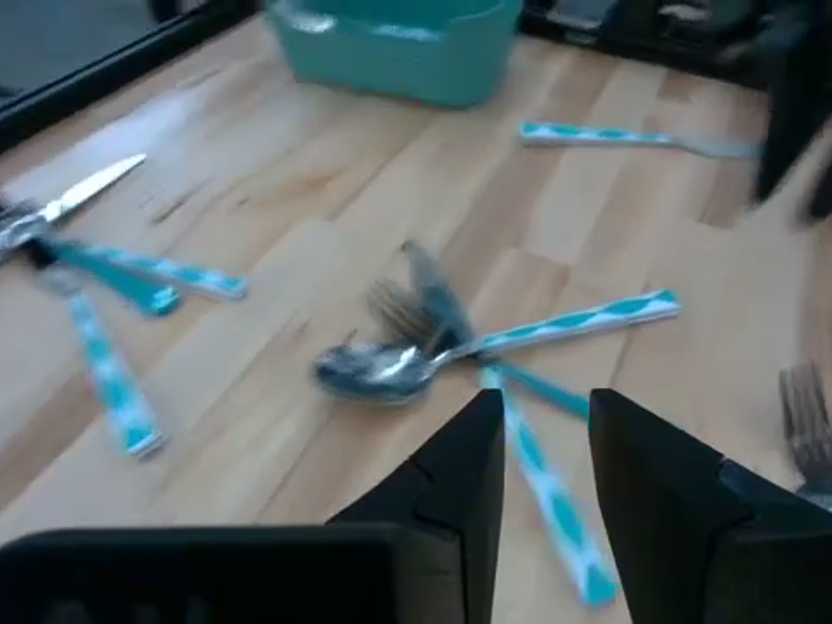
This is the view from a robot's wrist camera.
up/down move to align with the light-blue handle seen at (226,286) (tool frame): 36 mm down
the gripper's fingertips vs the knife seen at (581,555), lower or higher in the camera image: Higher
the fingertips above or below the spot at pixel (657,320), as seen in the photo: Below
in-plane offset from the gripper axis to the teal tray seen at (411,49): 76 mm to the left, then 102 mm up
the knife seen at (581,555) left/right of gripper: Right
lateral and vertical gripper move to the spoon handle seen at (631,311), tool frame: 65 mm to the right, then 48 mm down
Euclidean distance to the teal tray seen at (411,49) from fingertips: 392 mm
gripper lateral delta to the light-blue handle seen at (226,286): 163 mm to the left
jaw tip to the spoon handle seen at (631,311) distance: 215 mm
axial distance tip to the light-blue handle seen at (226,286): 205 mm
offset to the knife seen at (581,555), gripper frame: 24 mm to the right, then 113 mm down, then 84 mm forward
